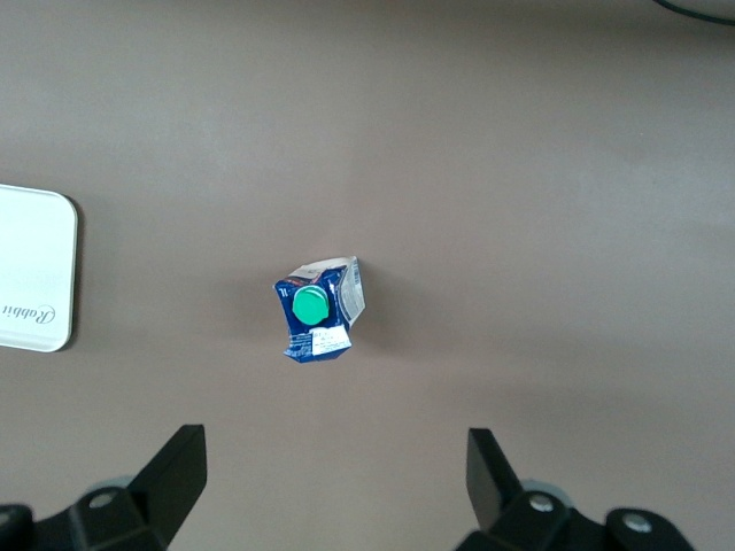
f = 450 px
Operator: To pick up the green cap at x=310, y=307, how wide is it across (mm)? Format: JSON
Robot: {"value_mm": 33}
